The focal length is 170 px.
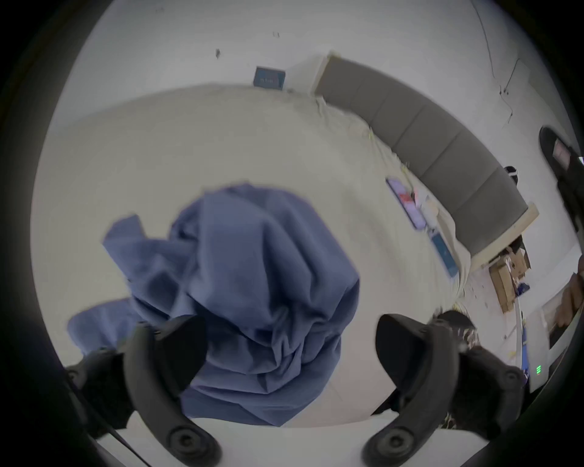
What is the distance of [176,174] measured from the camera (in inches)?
8.69

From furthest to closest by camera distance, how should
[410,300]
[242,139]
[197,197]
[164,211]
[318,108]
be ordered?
[318,108]
[242,139]
[410,300]
[197,197]
[164,211]

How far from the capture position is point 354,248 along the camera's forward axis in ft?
0.858

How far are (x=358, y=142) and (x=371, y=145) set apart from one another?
0.062m

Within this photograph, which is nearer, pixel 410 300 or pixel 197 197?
pixel 197 197

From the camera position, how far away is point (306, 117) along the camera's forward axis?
48.9cm

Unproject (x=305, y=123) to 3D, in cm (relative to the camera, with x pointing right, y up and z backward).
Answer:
(4.0, 33.4, -45.2)

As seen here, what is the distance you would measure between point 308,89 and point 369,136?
2.094ft

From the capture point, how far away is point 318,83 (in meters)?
0.734

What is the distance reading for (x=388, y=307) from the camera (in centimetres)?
22.7

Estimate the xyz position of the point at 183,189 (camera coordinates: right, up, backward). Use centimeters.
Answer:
(-15.8, 6.4, -21.2)

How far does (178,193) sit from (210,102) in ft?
1.365

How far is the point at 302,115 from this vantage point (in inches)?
19.40

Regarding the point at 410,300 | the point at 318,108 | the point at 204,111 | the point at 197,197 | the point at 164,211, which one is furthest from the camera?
the point at 318,108

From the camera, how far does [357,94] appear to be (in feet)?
1.885

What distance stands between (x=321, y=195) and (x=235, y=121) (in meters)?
0.291

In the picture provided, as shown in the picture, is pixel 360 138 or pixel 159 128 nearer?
pixel 159 128

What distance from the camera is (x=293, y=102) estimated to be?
0.577m

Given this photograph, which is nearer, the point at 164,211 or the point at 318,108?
the point at 164,211

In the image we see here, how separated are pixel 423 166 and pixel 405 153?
8.5 cm

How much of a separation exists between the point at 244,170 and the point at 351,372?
0.338 meters

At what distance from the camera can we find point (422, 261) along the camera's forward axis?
1.018ft

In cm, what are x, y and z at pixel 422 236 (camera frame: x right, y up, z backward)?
(33.0, -0.6, -35.6)
